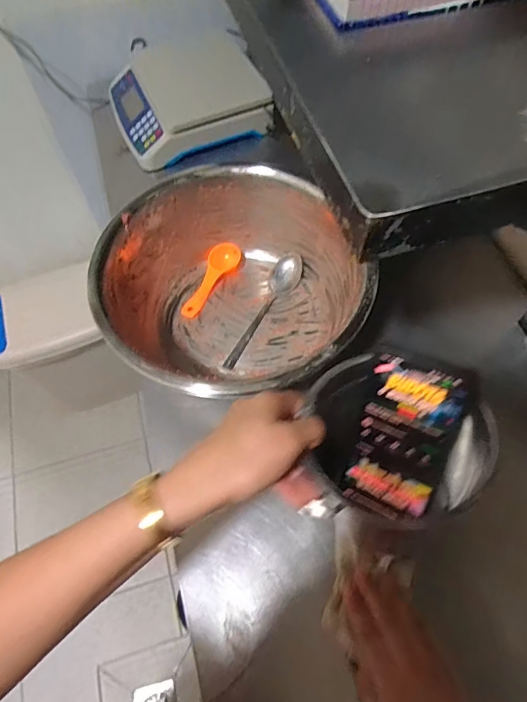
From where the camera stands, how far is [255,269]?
588mm

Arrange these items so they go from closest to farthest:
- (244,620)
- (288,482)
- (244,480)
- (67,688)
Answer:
(244,480)
(288,482)
(244,620)
(67,688)

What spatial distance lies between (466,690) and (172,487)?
12.97 inches

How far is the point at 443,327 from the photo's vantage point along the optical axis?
22.53 inches

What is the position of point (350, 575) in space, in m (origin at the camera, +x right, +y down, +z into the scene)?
(0.082, 0.212, 0.411)

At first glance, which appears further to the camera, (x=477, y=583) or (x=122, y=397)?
(x=122, y=397)

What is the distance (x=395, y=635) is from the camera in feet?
1.245

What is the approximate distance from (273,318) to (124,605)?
960mm

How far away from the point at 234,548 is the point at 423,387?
0.250 metres

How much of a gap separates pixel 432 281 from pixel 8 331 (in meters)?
0.928

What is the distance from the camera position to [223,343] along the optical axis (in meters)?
0.540

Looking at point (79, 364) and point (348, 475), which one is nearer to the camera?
point (348, 475)

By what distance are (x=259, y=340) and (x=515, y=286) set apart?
1.093 ft

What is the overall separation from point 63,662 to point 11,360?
2.466ft

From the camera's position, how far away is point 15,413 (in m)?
1.355

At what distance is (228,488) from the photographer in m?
0.264

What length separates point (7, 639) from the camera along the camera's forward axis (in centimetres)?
23.8

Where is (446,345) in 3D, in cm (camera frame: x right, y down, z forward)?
(24.3, -0.7, 57.7)

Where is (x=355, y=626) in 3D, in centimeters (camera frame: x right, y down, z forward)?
(8.2, 24.5, 38.5)

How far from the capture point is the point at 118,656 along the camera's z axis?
107.6 cm

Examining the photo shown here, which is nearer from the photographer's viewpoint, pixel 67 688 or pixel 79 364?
pixel 67 688

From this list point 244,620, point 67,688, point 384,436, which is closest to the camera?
point 384,436

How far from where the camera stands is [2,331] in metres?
1.037
